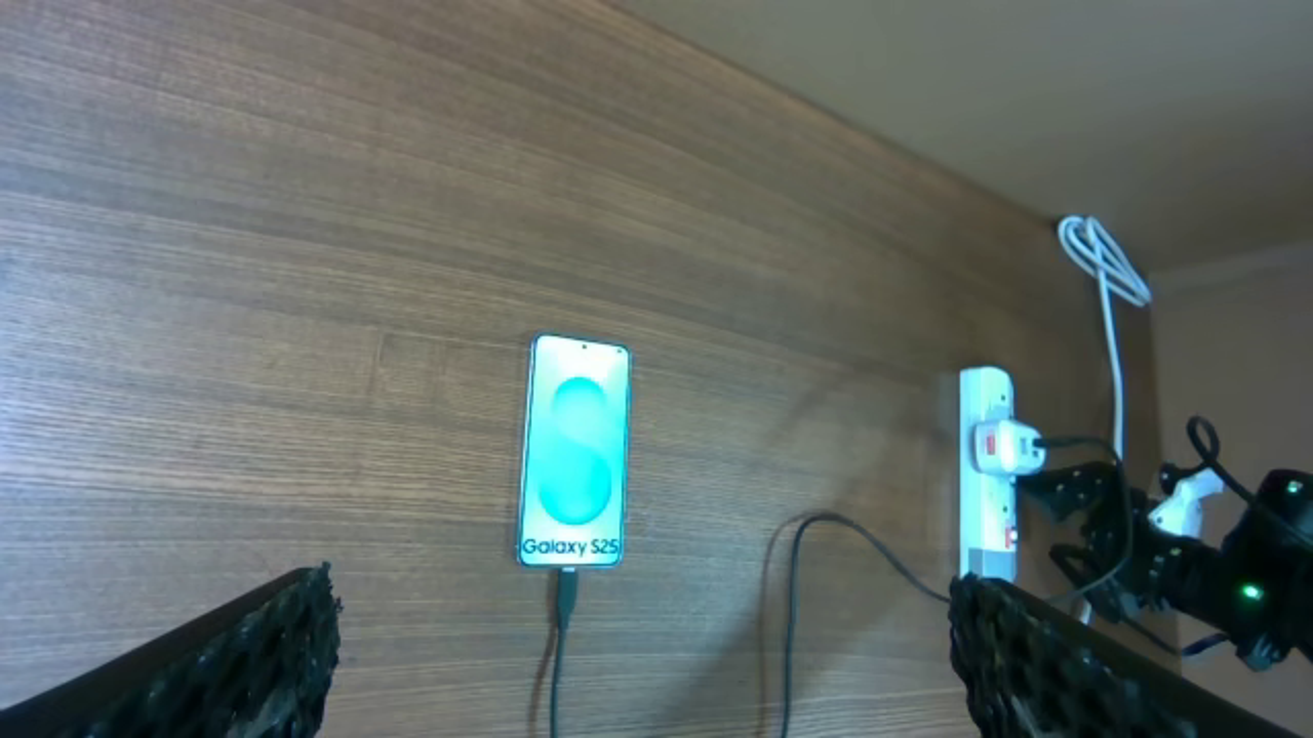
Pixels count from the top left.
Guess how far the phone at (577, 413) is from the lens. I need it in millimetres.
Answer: Depth: 434 millimetres.
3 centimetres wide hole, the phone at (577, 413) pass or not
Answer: No
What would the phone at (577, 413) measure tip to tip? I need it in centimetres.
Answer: close to 14.4 centimetres
